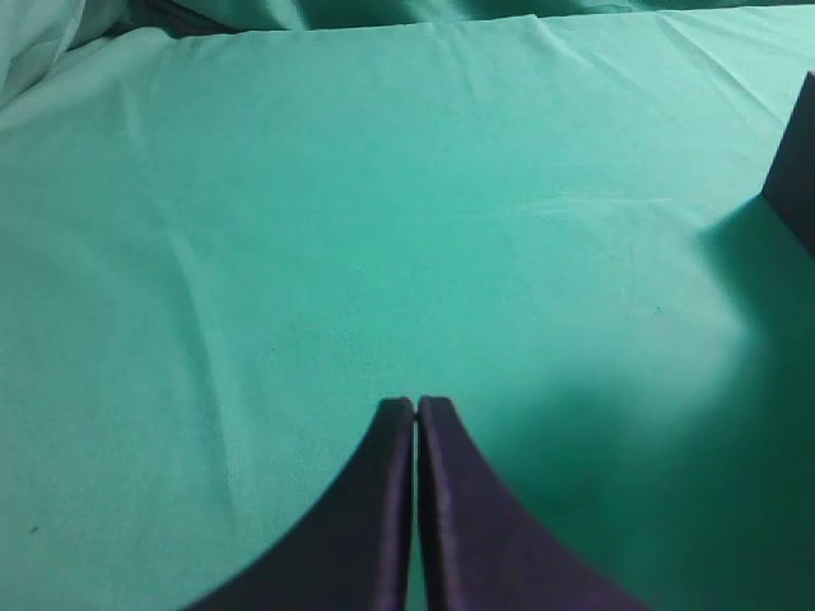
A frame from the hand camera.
<question>How far should you strafe to line up with the cube at x=796, y=167?</question>
<answer>20.5 centimetres to the right</answer>
<question>The cube at x=796, y=167: how far in front of the fingers, along the direction the hand points?</question>
<answer>24.0 centimetres</answer>
